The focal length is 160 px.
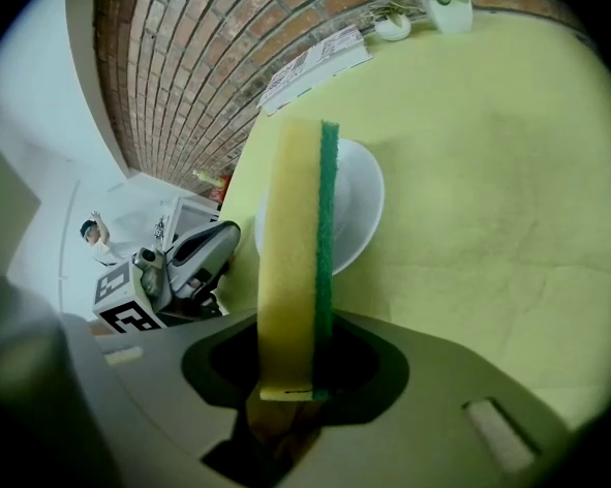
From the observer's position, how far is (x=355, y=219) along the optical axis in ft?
0.395

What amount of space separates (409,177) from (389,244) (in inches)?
2.20

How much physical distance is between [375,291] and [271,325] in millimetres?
77

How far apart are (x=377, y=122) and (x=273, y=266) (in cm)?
17.2

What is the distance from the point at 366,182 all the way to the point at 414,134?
0.066 meters

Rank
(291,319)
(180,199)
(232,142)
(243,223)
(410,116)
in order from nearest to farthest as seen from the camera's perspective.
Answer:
(291,319) → (410,116) → (243,223) → (232,142) → (180,199)

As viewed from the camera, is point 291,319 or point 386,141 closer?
point 291,319

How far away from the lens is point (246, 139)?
0.647m

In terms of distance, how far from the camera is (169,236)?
1.194 metres

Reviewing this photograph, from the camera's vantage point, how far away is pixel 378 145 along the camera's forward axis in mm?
124

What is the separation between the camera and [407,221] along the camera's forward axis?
10.1 cm

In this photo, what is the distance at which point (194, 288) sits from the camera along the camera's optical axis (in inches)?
6.12

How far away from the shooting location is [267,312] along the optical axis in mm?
66

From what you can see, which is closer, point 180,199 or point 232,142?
point 232,142

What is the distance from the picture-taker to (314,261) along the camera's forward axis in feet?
0.228

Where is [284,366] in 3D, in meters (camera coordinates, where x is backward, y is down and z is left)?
(-0.064, 0.058, 0.009)

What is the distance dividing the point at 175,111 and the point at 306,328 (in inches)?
37.94

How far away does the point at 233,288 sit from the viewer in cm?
21.8

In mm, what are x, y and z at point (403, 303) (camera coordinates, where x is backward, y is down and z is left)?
(-93, 40, -66)

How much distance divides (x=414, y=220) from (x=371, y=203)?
0.109 feet

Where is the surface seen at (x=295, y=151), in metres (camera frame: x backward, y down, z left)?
(-0.074, -0.049, 0.005)

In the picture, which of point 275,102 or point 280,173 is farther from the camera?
point 275,102

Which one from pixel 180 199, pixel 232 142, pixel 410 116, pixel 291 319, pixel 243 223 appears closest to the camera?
pixel 291 319
